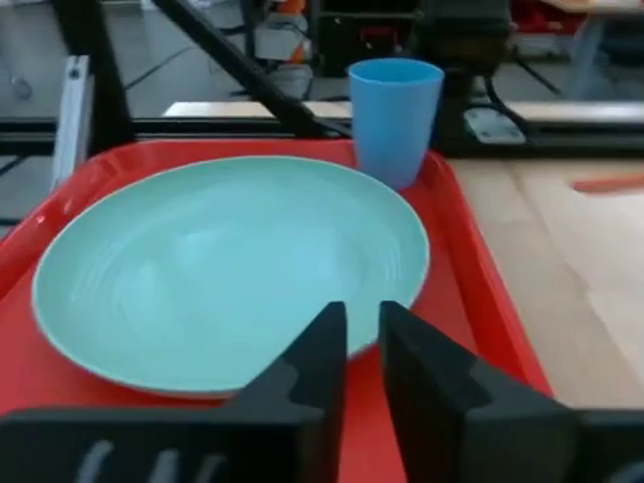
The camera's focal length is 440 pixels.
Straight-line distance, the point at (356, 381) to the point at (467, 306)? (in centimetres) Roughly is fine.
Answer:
about 9 centimetres
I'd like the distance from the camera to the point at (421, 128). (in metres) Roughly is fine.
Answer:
about 0.36 metres
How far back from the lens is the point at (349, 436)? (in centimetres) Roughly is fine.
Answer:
about 21 centimetres
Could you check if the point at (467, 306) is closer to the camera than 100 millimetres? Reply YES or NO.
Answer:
NO
